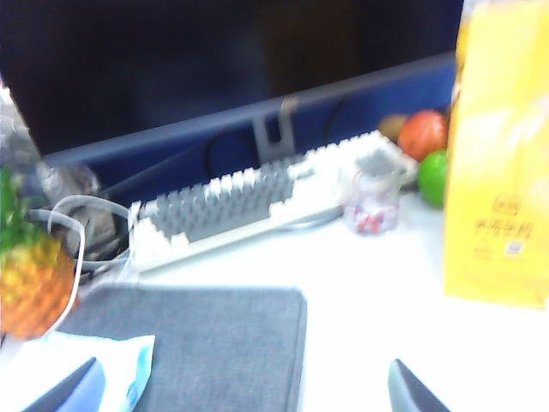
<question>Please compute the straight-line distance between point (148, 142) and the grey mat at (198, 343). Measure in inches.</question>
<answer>Close to 9.8 in.</answer>
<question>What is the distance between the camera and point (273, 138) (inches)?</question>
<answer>Approximately 25.4 in.</answer>
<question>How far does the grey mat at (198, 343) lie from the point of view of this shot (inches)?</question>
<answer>It's about 15.1 in away.</answer>
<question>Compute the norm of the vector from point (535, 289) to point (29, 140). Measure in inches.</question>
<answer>Around 22.5 in, point to point.</answer>
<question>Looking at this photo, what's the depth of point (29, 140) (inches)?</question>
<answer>18.4 in.</answer>
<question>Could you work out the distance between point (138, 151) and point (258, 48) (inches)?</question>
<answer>Close to 9.7 in.</answer>
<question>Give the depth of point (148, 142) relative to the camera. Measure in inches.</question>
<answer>Roughly 19.0 in from the viewpoint.</answer>
